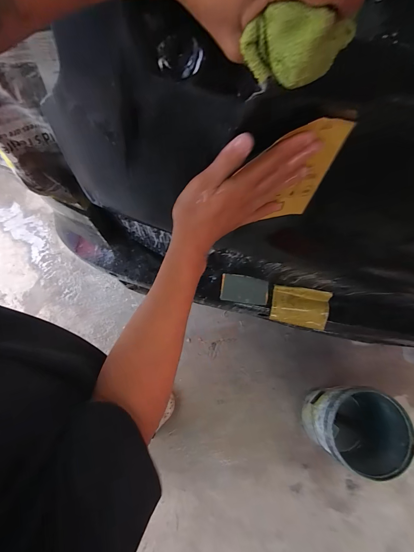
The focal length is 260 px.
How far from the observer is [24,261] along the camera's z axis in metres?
1.292

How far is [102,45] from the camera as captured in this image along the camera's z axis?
0.810 ft

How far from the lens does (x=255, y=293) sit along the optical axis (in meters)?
0.675

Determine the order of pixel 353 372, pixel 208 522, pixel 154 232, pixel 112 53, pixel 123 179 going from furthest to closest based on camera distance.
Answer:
pixel 353 372 > pixel 208 522 > pixel 154 232 > pixel 123 179 > pixel 112 53

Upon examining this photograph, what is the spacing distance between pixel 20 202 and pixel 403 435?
6.663 ft

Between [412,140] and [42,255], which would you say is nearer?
[412,140]

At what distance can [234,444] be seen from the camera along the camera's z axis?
113.6 centimetres

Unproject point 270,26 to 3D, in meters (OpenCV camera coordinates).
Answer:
(0.035, -0.142, 0.174)

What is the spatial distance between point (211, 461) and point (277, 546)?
41.0 centimetres

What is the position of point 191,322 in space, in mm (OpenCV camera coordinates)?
(-84, 241, 1283)

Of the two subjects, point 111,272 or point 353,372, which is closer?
point 111,272

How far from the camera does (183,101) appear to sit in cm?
25.9

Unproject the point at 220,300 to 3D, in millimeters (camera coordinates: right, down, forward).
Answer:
(30, 68, 677)

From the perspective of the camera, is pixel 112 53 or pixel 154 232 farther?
pixel 154 232

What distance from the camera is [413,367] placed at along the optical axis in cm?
145.0

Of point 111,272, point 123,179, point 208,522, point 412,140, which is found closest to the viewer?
point 412,140

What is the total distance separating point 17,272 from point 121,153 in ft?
4.186

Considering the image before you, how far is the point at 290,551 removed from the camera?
0.981m

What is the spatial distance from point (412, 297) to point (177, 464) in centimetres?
107.6

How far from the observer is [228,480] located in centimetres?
107.1

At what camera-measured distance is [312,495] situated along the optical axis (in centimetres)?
108.6

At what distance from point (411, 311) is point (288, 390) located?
0.743 m

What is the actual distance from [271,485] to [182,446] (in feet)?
1.397
